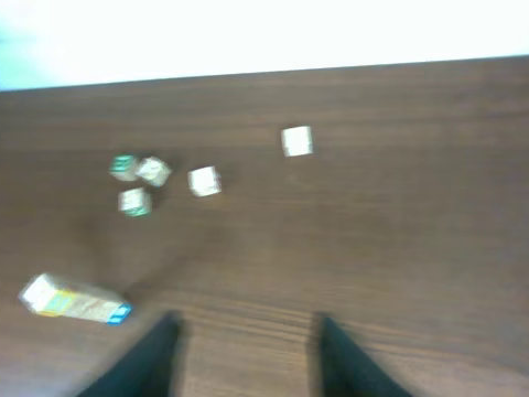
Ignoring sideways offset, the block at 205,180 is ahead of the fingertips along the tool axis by 40.9 cm.
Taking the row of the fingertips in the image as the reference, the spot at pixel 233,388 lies below it.
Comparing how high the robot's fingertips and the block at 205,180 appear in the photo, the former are lower.
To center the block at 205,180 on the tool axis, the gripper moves 6.0 cm to the left and 12.1 cm down.
